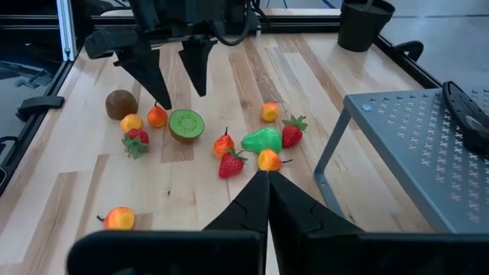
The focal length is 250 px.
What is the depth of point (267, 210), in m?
0.072
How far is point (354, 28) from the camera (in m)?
0.583
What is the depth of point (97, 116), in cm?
40.4
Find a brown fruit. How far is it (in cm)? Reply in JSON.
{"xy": [121, 103], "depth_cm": 39.2}
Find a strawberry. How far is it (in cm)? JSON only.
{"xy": [296, 126], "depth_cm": 38.2}
